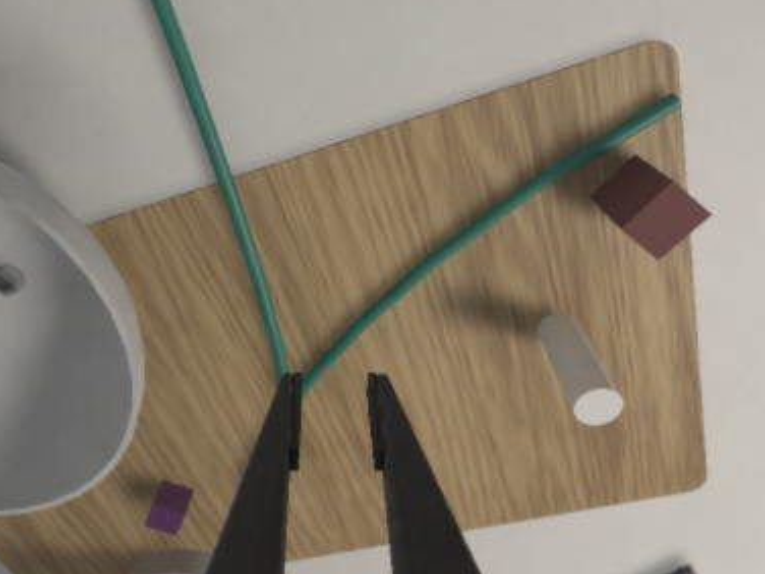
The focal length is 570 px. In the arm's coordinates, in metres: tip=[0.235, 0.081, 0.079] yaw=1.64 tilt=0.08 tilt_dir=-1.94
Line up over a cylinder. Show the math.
Cylinder: pixel (578, 371)
Spot straight below the gripper: (348, 203)
Error right in the picture ≈ 0.099 m
Error up in the picture ≈ -0.053 m
Picture right, in the arm's axes = (cos(yaw), sin(yaw)) = (cos(1.64), sin(1.64)) = (-0.069, 0.998)
Picture up, in the arm's axes = (-sin(yaw), cos(yaw)) = (-0.998, -0.069)
Move = error right × picture right + error up × picture up = 0.099 × (-0.069, 0.998) + (-0.053) × (-0.998, -0.069) = (0.046, 0.102) m
Goal = tip + move = (0.235, 0.081) + (0.046, 0.102) = (0.281, 0.183) m
Distance to move = √(0.046² + 0.102²) = 0.112 m
Lined up already (within 0.02 m)? 0.112 ≥ 0.02, so no
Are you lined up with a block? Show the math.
Block: pixel (650, 206)
Spot straight below the gripper: (348, 203)
Error right in the picture ≈ 0.111 m
Error up in the picture ≈ 0.016 m
Picture right, in the arm's axes = (cos(yaw), sin(yaw)) = (cos(1.64), sin(1.64)) = (-0.069, 0.998)
Picture up, in the arm's axes = (-sin(yaw), cos(yaw)) = (-0.998, -0.069)
Move = error right × picture right + error up × picture up = 0.111 × (-0.069, 0.998) + 0.016 × (-0.998, -0.069) = (-0.024, 0.110) m
Goal = tip + move = (0.235, 0.081) + (-0.024, 0.110) = (0.211, 0.191) m
Distance to move = √((-0.024)² + 0.110²) = 0.113 m
Lined up (within 0.02 m)? 0.113 ≥ 0.02, so no
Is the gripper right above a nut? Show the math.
Nut: pixel (3, 283)
Spot straight below the gripper: (348, 203)
Error right in the picture ≈ -0.164 m
Error up in the picture ≈ -0.046 m
Picture right, in the arm's axes = (cos(yaw), sin(yaw)) = (cos(1.64), sin(1.64)) = (-0.069, 0.998)
Picture up, in the arm's axes = (-sin(yaw), cos(yaw)) = (-0.998, -0.069)
Move = error right × picture right + error up × picture up = -0.164 × (-0.069, 0.998) + (-0.046) × (-0.998, -0.069) = (0.057, -0.160) m
Goal = tip + move = (0.235, 0.081) + (0.057, -0.160) = (0.292, -0.079) m
Distance to move = √(0.057² + (-0.160)²) = 0.170 m
Lined up (within 0.02 m)? 0.170 ≥ 0.02, so no
